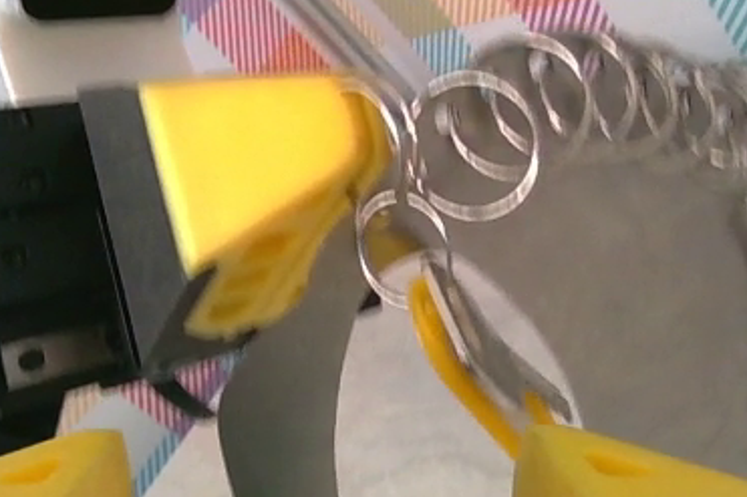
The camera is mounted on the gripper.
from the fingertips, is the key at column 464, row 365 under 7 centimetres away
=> yes
